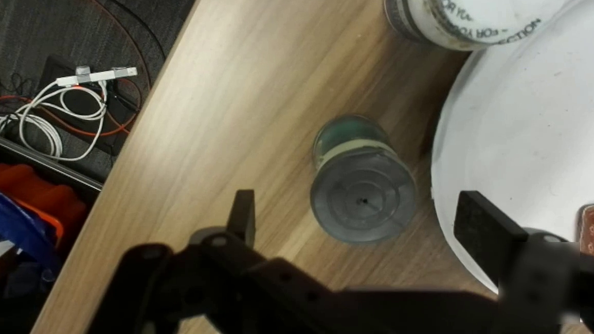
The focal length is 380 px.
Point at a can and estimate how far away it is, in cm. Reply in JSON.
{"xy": [363, 196], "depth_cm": 15.9}
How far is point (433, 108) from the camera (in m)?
0.209
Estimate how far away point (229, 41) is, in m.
0.206
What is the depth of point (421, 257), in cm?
24.0
